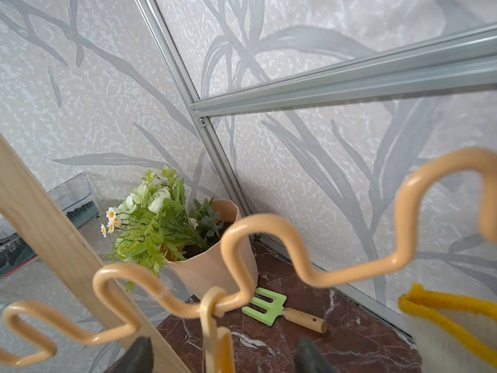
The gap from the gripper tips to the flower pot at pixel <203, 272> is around 44.1 centimetres.
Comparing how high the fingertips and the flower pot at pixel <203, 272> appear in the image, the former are lower.
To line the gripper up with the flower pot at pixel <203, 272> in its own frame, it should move 3.5 centimetres to the left and 27.2 centimetres down.
